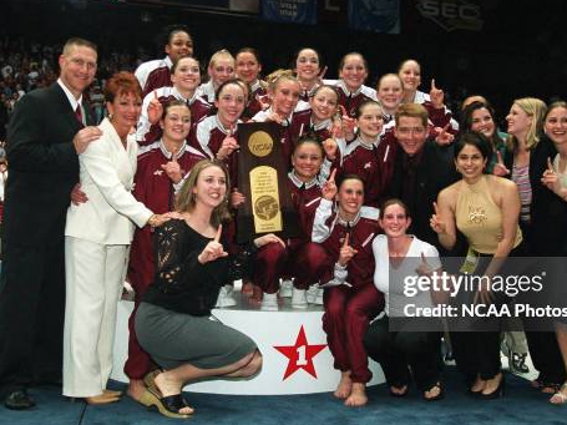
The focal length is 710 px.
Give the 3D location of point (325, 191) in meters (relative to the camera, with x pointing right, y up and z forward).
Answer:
(0.25, 0.13, 4.24)

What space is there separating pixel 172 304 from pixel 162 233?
373 millimetres

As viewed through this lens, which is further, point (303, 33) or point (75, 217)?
point (303, 33)

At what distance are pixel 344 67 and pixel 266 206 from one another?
5.51 feet

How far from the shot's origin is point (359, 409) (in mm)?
3938

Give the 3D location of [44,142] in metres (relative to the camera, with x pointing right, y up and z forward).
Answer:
(-1.25, 0.36, 3.80)

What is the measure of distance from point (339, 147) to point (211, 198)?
3.95ft

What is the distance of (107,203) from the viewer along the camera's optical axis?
154 inches

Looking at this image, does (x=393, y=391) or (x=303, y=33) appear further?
(x=303, y=33)

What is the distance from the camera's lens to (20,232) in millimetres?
3791

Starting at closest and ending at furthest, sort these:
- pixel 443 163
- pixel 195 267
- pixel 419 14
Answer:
pixel 195 267
pixel 443 163
pixel 419 14

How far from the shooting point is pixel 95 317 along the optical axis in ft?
12.8

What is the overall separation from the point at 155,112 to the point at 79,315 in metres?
1.27

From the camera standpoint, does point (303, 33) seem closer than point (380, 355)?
No

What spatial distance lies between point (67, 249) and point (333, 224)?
5.01 feet

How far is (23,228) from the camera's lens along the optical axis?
3.79 meters

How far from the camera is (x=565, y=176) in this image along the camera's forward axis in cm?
409

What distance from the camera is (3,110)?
16.3 meters

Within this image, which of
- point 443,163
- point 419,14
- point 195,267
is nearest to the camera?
point 195,267

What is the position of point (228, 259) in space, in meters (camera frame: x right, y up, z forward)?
(-0.29, -0.25, 3.86)

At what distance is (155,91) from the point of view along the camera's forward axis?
16.8 ft

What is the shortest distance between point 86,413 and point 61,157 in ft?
4.32

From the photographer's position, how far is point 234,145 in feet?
14.1
